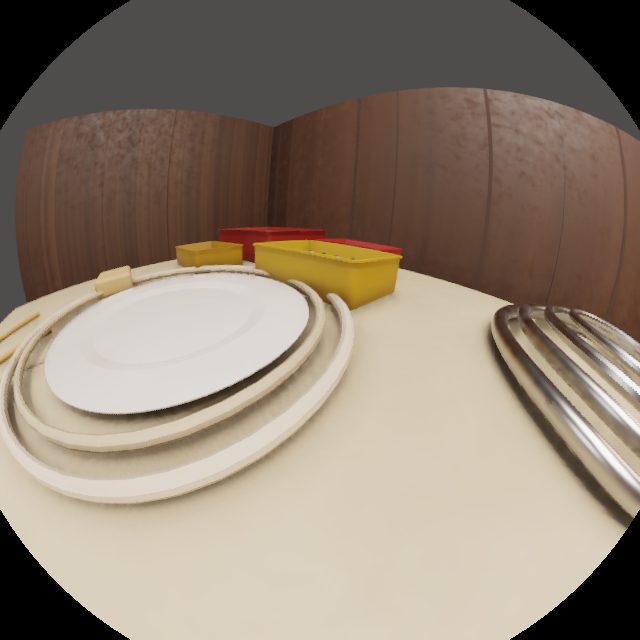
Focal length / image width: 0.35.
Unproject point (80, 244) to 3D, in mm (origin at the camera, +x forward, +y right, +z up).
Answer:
(754, -1488, 469)

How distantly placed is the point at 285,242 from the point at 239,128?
1512mm

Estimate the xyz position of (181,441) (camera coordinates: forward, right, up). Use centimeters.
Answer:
(14.4, -11.7, -10.2)

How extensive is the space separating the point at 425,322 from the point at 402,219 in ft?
2.917

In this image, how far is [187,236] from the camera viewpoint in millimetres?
1346

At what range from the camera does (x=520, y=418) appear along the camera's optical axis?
16.9 centimetres

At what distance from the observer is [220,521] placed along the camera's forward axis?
0.093m

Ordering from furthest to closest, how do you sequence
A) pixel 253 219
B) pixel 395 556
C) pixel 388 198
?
pixel 253 219, pixel 388 198, pixel 395 556

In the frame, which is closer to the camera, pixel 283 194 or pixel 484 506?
pixel 484 506

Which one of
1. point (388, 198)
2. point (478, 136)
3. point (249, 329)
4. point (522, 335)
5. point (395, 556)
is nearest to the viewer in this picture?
point (395, 556)

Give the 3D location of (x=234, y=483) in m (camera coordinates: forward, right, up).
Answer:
(0.122, -0.061, -0.117)

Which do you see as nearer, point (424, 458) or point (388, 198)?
point (424, 458)

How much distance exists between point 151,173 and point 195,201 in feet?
1.347

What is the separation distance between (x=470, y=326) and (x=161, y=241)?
5.640 ft

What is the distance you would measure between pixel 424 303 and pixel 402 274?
0.337 metres

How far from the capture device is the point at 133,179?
87.7 centimetres

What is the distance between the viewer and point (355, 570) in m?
0.070

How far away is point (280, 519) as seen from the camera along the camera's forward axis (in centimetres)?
10.2

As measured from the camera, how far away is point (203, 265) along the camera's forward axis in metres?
0.636

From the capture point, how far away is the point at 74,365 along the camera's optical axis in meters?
0.164

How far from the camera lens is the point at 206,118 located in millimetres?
1017

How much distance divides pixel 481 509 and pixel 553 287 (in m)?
1.119

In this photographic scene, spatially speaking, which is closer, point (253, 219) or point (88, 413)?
point (88, 413)
